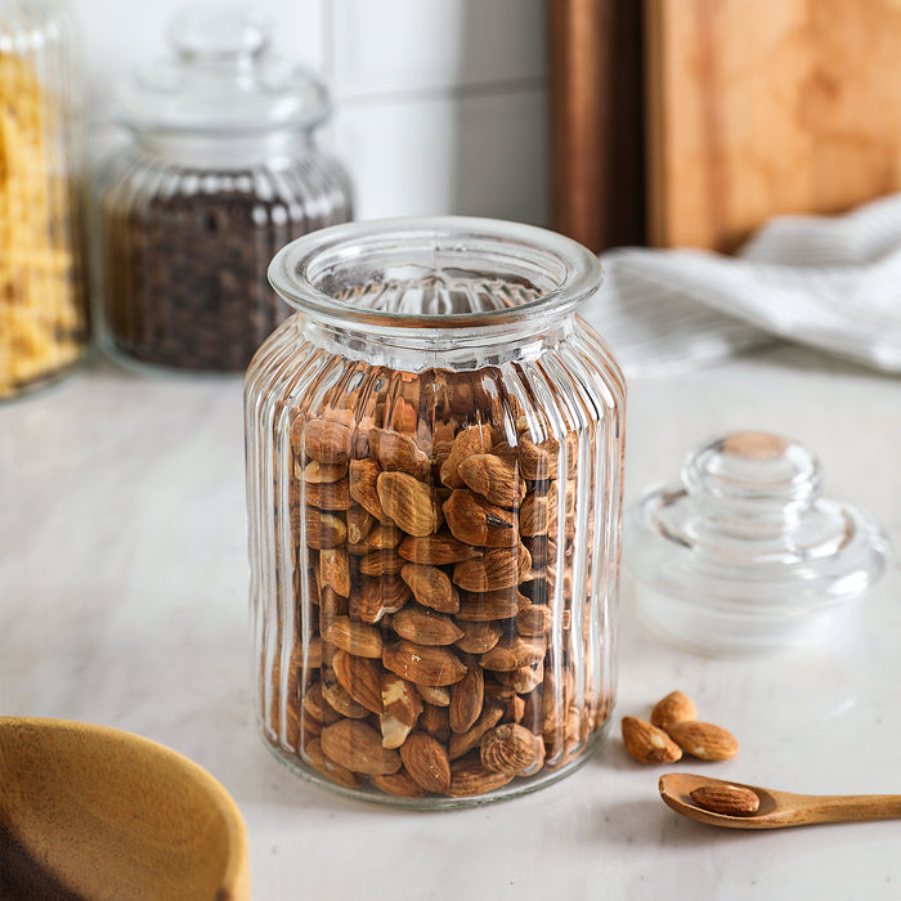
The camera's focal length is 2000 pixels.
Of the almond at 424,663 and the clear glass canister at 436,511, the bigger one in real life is the clear glass canister.
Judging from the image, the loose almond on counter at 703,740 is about 0.023 metres long.
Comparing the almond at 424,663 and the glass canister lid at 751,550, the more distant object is the glass canister lid.
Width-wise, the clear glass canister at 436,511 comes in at 0.105 metres.
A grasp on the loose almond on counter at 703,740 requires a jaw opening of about 0.011 metres.
